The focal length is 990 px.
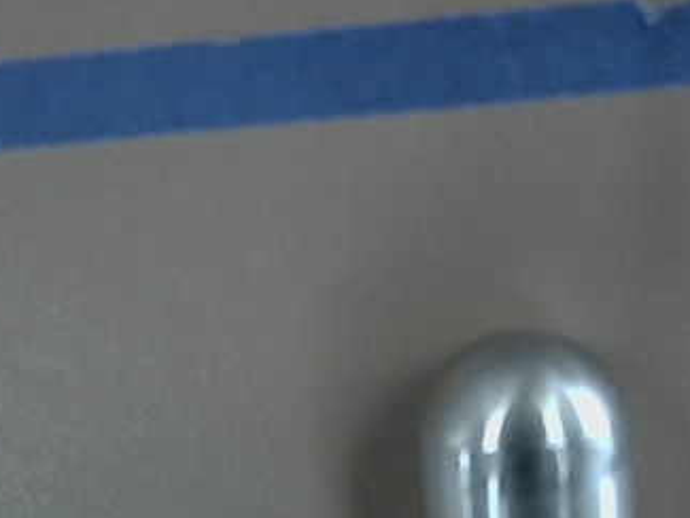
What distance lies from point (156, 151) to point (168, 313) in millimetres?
20

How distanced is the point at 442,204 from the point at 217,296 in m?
0.03

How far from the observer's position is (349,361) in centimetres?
12.4

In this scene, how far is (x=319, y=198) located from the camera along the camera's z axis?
11.8cm

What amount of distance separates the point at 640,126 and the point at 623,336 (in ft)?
0.09

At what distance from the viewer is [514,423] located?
11.4cm

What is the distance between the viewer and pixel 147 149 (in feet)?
0.39

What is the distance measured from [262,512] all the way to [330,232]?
0.135ft

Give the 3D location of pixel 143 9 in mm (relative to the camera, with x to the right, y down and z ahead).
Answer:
(-22, -27, 112)

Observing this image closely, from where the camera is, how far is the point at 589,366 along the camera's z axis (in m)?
0.12

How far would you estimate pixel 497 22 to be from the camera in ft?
0.36

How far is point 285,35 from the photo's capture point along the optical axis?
11.2cm

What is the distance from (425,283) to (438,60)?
26mm

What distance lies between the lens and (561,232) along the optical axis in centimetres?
11.6

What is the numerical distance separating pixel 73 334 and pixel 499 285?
2.12 inches

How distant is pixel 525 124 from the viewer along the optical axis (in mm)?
112

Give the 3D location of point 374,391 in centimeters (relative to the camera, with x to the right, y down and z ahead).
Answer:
(0.4, 1.7, 12.5)

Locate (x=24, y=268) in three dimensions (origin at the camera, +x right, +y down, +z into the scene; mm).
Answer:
(-39, 1, 124)
